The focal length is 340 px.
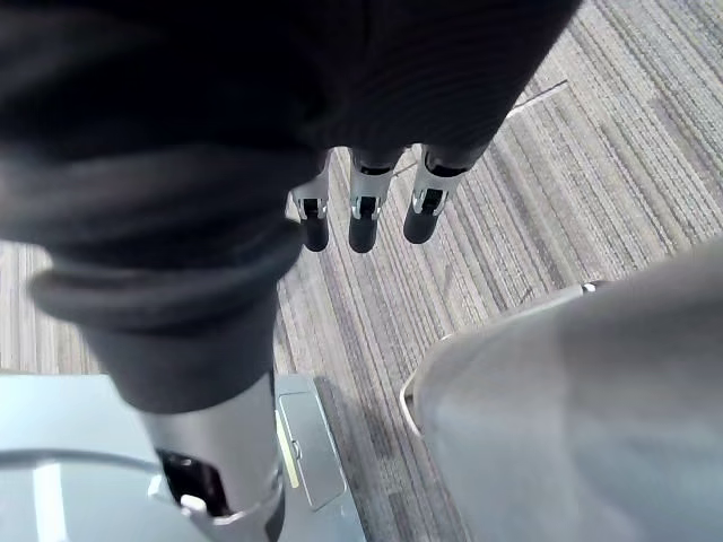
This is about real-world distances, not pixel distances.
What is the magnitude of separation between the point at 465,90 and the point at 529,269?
436mm

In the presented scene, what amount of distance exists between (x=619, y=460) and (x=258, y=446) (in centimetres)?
14.8

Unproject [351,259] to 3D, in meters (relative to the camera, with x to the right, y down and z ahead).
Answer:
(0.001, -0.044, 0.579)

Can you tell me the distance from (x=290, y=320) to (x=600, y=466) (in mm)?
512

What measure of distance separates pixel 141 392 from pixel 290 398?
0.445m

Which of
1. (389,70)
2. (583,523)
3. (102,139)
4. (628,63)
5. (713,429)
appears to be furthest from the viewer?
(628,63)

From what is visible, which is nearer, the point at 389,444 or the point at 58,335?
the point at 389,444

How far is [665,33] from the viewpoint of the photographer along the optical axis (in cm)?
43.4

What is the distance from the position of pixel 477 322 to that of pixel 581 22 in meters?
0.457

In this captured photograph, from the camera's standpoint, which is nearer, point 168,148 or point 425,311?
point 168,148

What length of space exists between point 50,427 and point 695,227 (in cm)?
65.1

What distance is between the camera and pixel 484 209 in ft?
1.619

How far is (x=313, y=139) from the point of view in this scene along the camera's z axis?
0.197 ft

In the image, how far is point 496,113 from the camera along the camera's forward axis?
82 millimetres

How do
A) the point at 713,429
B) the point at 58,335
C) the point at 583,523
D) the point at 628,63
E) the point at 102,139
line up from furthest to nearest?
the point at 58,335, the point at 628,63, the point at 583,523, the point at 713,429, the point at 102,139

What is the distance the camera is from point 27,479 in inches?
8.56

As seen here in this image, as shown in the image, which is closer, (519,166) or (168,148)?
(168,148)

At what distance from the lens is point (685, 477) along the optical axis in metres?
0.121

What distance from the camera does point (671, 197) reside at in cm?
40.3

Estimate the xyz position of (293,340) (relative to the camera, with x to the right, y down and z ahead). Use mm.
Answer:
(-102, 98, 599)

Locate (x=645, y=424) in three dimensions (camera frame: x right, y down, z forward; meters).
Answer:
(0.114, 0.054, 0.131)

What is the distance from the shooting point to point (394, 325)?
20.49 inches

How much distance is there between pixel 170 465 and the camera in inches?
2.73
